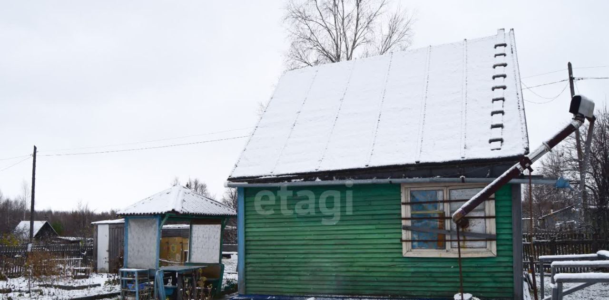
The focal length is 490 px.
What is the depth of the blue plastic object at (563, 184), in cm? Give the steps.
Edge pixels: (554, 185), (573, 188)
Actual span ≈ 29.9 cm
Span in pixels = √((573 − 554)² + (188 − 185)²) = 19 px
Distance = focal length × actual span / span in pixels = 490 × 29.9 / 19 = 771.1 cm
